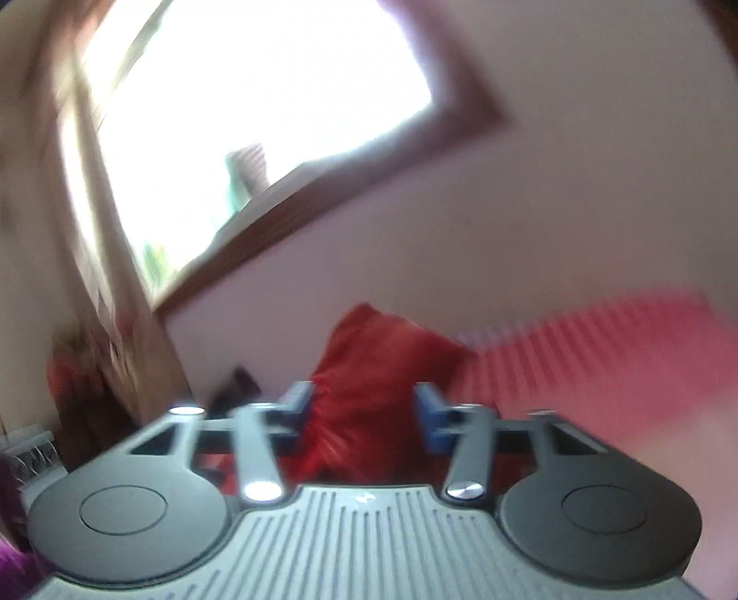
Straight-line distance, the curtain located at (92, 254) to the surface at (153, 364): 16.6 inches.
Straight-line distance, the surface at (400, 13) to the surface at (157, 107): 33.2 inches.
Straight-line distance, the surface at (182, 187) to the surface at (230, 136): 9.7 inches.
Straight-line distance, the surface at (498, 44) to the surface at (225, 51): 27.9 inches.
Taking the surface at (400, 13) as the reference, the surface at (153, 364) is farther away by 20.0 inches.
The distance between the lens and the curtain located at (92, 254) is 33.6 inches.
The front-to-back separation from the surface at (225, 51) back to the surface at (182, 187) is 7.9 inches.
